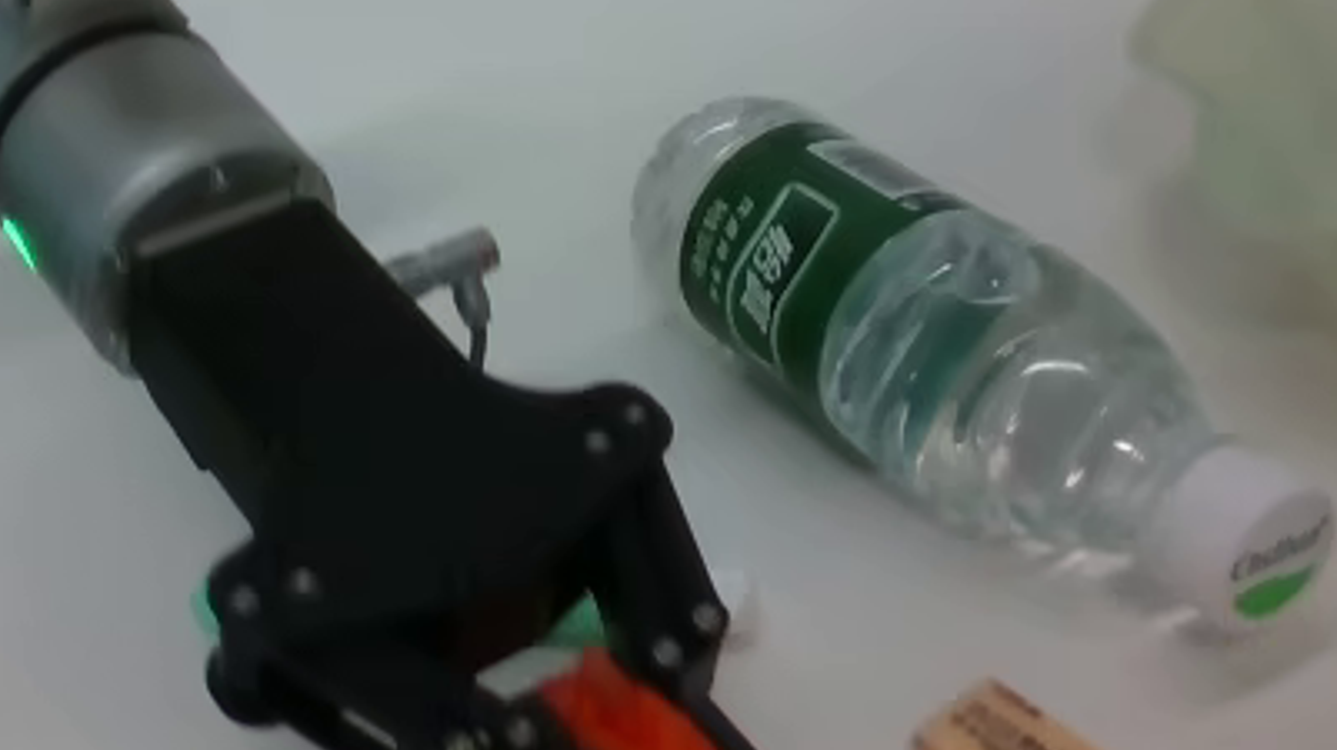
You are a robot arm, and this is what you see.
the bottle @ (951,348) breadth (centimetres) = 6.1
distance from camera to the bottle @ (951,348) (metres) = 0.418
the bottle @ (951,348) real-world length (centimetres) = 17.7
